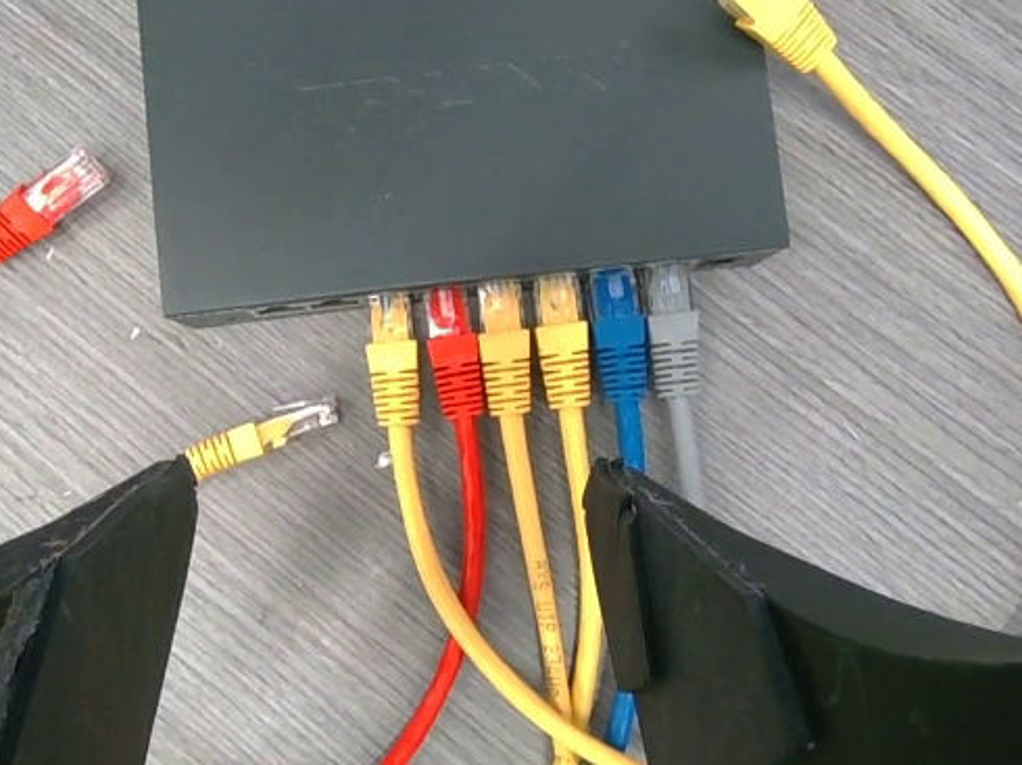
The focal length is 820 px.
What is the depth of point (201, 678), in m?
0.227
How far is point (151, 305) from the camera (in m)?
0.233
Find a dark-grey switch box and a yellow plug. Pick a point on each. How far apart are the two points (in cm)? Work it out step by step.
Dark-grey switch box: at (472, 88), depth ≈ 20.5 cm
Yellow plug: at (768, 5), depth ≈ 18.7 cm
Offset in the image plane ≈ 6.8 cm
Depth offset = 20.5 - 18.7 = 1.8 cm
Total distance = √(offset in the image plane² + depth offset²) = √(6.8² + 1.8²) = 7.0 cm
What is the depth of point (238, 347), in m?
0.231
